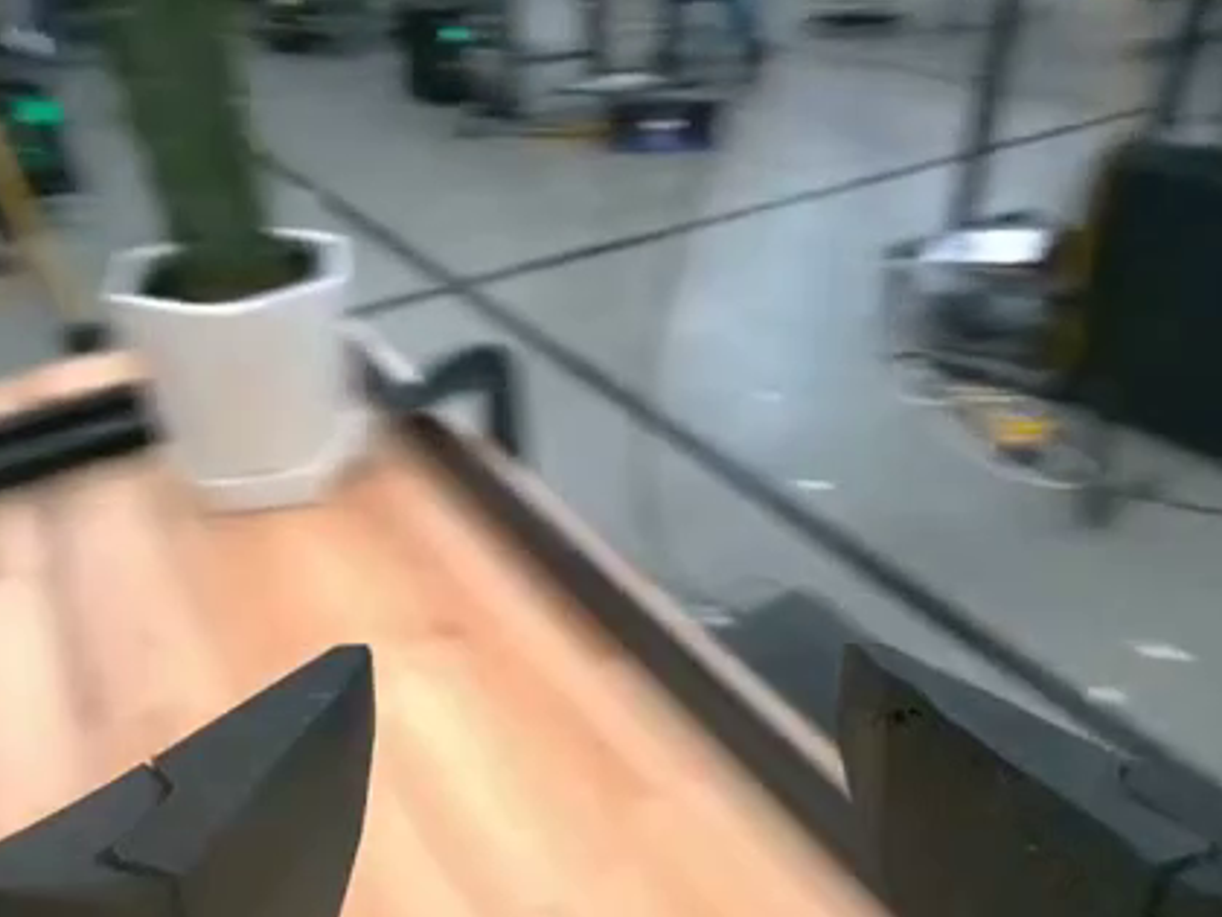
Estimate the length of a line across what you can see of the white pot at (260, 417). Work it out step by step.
True size ≈ 11.7 cm
Edges: (151, 384), (350, 360)
Size in pixels = √((350 − 151)² + (384 − 360)²) = 200 px
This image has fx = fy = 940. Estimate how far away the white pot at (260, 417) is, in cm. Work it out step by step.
Distance = focal length × true size / size in pixels = 940 × 11.7 / 200 = 55.0 cm
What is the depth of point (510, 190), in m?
3.946
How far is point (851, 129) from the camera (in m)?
4.344
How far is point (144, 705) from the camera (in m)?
0.461
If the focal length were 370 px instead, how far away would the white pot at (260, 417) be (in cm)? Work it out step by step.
Distance = focal length × true size / size in pixels = 370 × 11.7 / 200 = 21.6 cm
